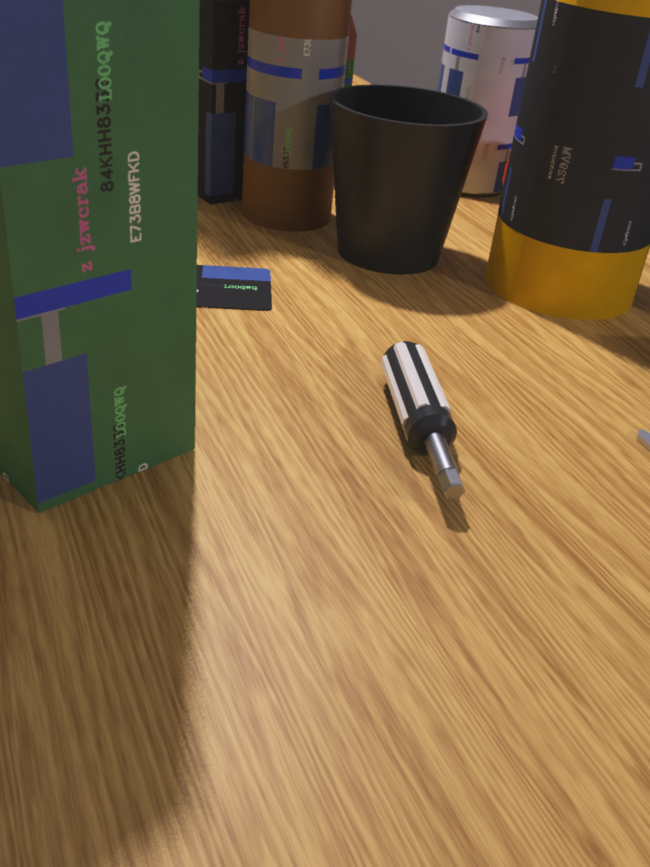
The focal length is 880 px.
Operator: Along the viewing direction, how far away is the screwdriver at (423, 411) in cm?
Robot: Approx. 35.8 cm
Operator: Along the viewing direction, how far away is the spot at (627, 27) in cm?
Robot: Approx. 41.1 cm
Operator: Along the viewing direction, how far away is the cup at (399, 172) in cm?
Robot: Approx. 48.0 cm
Operator: Along the viewing direction, how far away is the can at (488, 80) in cm?
Robot: Approx. 60.7 cm
Operator: Along the viewing direction, how far away is the spot at (65, 423) in cm?
Robot: Approx. 30.3 cm
Operator: Along the viewing direction, how far away is the spot at (204, 174) in cm?
Robot: Approx. 58.8 cm
